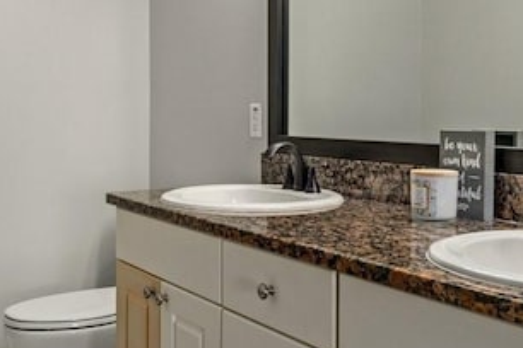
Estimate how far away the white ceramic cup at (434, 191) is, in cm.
150.9
